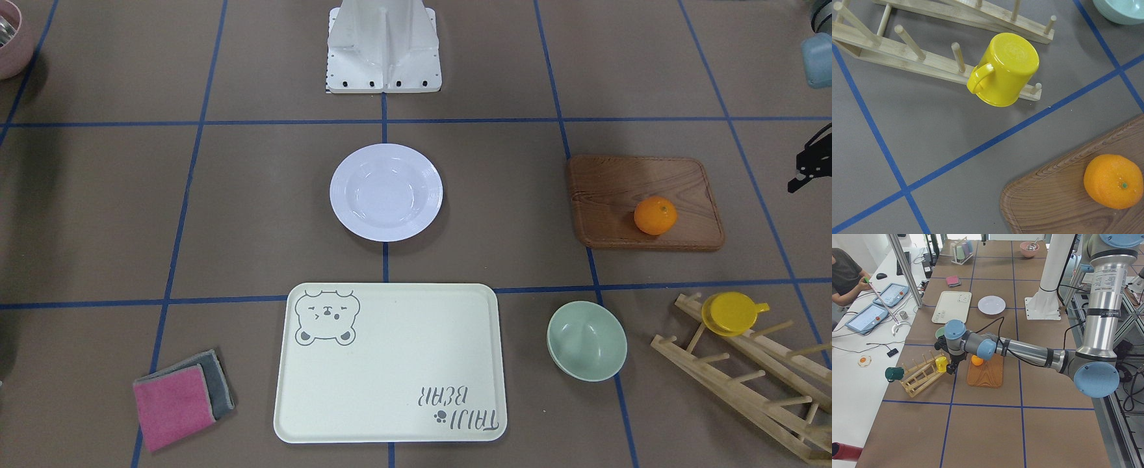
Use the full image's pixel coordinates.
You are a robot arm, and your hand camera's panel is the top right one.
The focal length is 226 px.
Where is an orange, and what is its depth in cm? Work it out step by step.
Location: (1114, 181)
Opposite edges: (1103, 204), (1126, 158)
Size in pixels = √((1126 − 1103)² + (204 − 158)²) = 51 px
Actual size ≈ 7.0 cm
Distance = focal length × actual size / size in pixels = 226 × 7.0 / 51 = 31.0 cm
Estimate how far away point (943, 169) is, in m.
0.356
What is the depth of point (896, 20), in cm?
38.2
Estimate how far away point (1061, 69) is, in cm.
37.9
